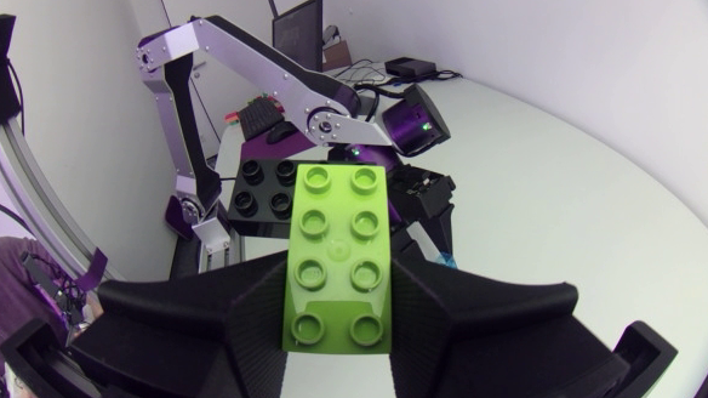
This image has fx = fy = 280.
Input: Checking: how far is the lime-green brick seen at (338, 237) from my camera right now (metres)?
Output: 0.09
Input: Could you tell me how far apart the surface at (270, 0) and the lime-green brick seen at (338, 237) really are (metres)?
Output: 2.71
Input: So how far away from us is the surface at (440, 52) in this picture (metres)?
Output: 1.01
Input: Length of the straight line joining the surface at (440, 52) and the surface at (301, 308) (metres)?
Output: 1.19
